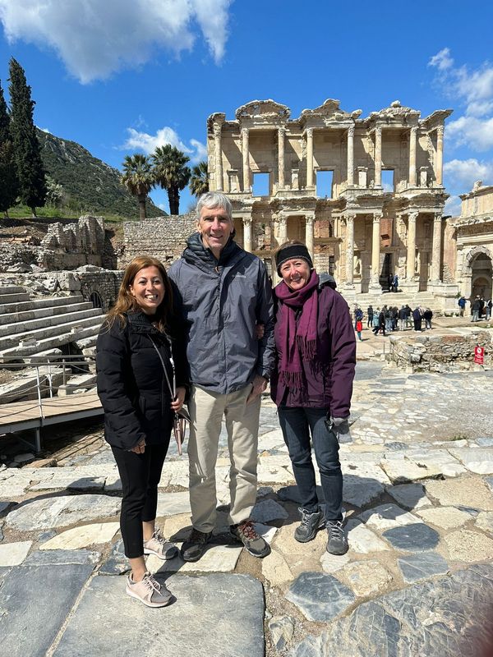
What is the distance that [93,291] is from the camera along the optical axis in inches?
788

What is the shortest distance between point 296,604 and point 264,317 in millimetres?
1614

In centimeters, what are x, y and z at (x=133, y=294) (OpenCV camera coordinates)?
(-65, -20, 223)

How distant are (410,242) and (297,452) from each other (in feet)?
88.7

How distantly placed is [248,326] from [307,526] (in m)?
1.40

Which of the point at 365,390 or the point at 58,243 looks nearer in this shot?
the point at 365,390

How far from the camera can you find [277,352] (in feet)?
8.66

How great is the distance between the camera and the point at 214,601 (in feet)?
6.61

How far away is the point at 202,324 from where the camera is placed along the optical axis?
2.41 metres

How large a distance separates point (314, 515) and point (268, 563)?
0.47 meters

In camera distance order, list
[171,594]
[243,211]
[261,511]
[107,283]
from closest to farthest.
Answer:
[171,594], [261,511], [107,283], [243,211]

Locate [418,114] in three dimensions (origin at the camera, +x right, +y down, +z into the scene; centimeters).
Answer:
(1173, -1459, 2648)

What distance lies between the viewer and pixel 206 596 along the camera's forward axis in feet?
6.73

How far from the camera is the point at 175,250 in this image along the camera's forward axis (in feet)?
102

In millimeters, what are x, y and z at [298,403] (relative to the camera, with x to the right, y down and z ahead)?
(338, 486, 2514)

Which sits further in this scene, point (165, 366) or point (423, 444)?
point (423, 444)

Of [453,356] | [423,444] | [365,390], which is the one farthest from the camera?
[453,356]

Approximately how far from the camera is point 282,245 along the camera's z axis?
8.86ft

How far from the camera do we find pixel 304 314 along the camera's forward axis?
2.49 metres

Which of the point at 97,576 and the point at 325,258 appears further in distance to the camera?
the point at 325,258

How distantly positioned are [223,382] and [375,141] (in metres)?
29.8

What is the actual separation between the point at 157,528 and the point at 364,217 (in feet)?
91.7

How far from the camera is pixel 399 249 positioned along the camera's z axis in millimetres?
28422
